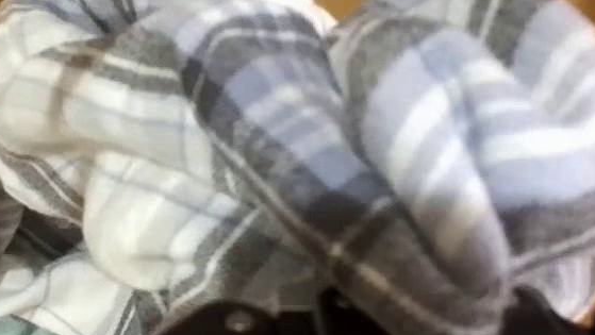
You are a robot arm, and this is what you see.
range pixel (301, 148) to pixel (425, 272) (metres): 0.03
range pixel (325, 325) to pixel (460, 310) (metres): 0.02
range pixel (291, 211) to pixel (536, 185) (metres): 0.04
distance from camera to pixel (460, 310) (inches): 5
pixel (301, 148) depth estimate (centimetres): 13
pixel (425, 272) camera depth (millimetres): 123
